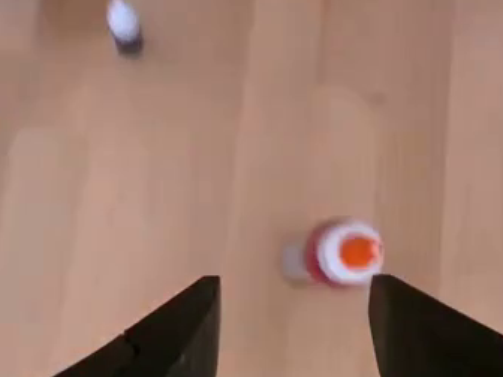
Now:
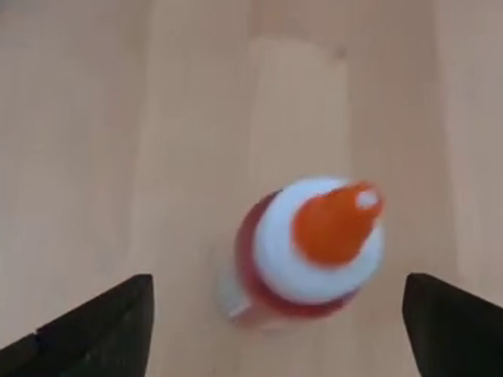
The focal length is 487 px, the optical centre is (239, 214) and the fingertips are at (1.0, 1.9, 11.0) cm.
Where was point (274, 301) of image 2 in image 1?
[324, 277]
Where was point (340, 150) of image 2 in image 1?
[369, 174]
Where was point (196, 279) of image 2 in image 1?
[269, 253]
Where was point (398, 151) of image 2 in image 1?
[408, 177]
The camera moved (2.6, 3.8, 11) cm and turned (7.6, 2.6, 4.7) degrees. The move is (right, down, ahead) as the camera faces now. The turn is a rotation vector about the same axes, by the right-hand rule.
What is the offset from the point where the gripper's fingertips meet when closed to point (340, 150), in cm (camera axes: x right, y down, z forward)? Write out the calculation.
Match in image 1: (369, 174)
Lens distortion: small
Corrected for the turn = (369, 174) rotated by (-7.6, -2.6, -4.7) degrees = (344, 229)
Shift in y = 229 - 150 = 79 px
Pixels from centre = 229 - 214 = 15 px
Depth = (focal length * move down - pixels from centre * move ahead) / shift = (487 * 3.8 - 15 * 11) / 79 = (1850.6 - 165) / 79 = 1685.6 / 79 = 21.3 cm
Right of the camera = (x - centre x) * depth / focal length = (340 - 239) * 21.3 / 487 = 4.4 cm
Down from the camera = (y - centre y) * depth / focal length = (150 - 214) * 21.3 / 487 = -2.8 cm
From the fingertips = (right, down, depth) - fingertips = (4.4, -2.8, 21.3) - (1.0, 1.9, 11.0) = (3.4, -4.7, 10.3) cm
Would closing now pinch that exact spot? no
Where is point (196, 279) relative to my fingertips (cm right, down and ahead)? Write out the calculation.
Match in image 1: (269, 253)
Lens distortion: small
Corrected for the turn = (269, 253) rotated by (-7.6, -2.6, -4.7) degrees = (253, 317)
Shift in x = 253 - 196 = 57 px
Pixels from centre = 253 - 239 = 14 px
Depth = (focal length * move right - pixels from centre * move ahead) / shift = (487 * 2.6 - 14 * 11) / 57 = (1266.2 - 154) / 57 = 1112.2 / 57 = 19.5 cm
Right of the camera = (x - centre x) * depth / focal length = (196 - 239) * 19.5 / 487 = -1.7 cm
Down from the camera = (y - centre y) * depth / focal length = (279 - 214) * 19.5 / 487 = 2.6 cm
From the fingertips = (right, down, depth) - fingertips = (-1.7, 2.6, 19.5) - (1.0, 1.9, 11.0) = (-2.7, 0.7, 8.5) cm
Would closing now pinch that exact spot? no
